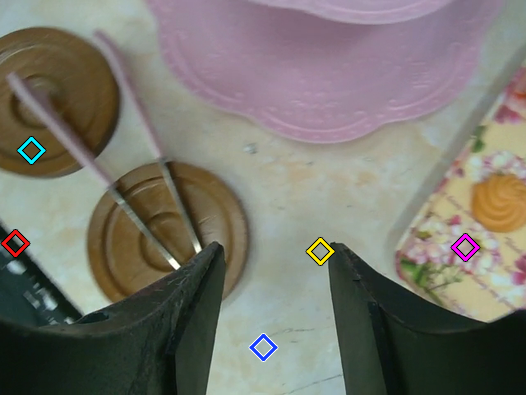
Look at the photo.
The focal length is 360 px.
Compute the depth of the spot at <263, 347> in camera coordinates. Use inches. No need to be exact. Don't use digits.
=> ten inches
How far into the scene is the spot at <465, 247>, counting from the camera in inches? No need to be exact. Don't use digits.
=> nine inches
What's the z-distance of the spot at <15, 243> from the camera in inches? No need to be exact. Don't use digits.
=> ten inches
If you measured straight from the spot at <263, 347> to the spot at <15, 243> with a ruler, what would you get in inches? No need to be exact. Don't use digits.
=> seven inches
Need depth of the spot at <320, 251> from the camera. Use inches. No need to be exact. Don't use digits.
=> ten inches
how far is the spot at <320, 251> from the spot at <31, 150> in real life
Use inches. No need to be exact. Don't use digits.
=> eight inches
